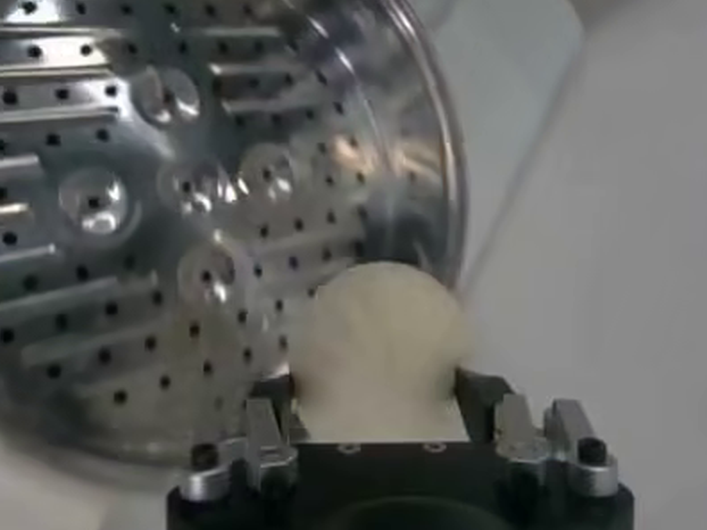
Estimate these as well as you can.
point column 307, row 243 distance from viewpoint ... 14.7 in
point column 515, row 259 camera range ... 23.6 in
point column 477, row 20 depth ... 26.2 in
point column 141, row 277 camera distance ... 12.7 in
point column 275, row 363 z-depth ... 14.2 in
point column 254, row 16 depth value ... 14.4 in
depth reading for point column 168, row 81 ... 13.2 in
